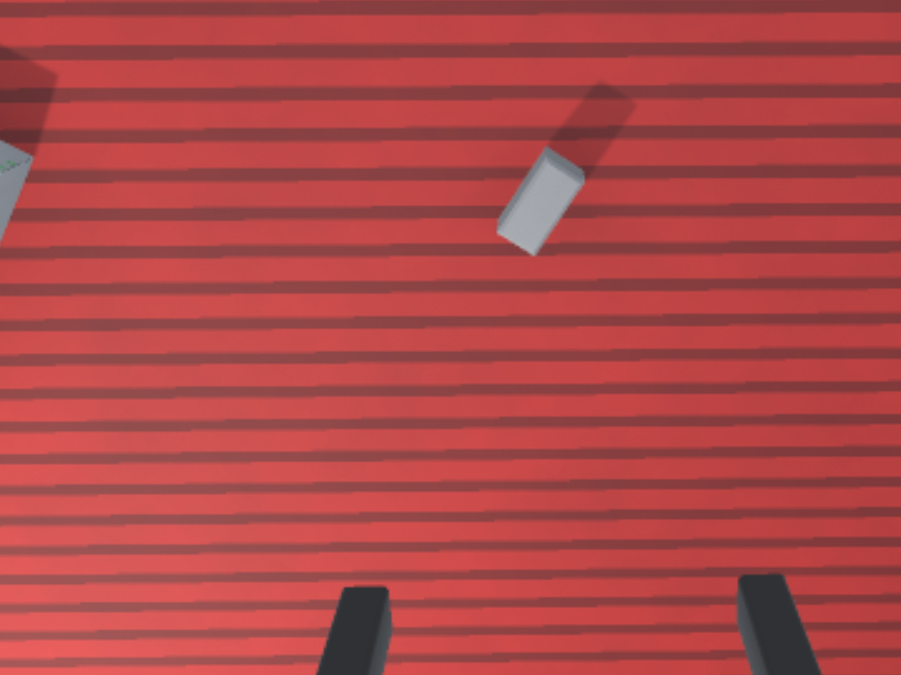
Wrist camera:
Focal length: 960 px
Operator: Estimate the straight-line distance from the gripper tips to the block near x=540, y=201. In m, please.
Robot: 0.211 m.
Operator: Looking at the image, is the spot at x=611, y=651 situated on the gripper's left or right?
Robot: Right.
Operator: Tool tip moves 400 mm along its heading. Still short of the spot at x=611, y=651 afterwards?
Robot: Nope.
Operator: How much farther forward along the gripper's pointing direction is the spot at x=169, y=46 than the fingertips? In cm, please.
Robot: 23.1 cm.
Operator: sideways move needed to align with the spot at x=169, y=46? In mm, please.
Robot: 147 mm to the left.
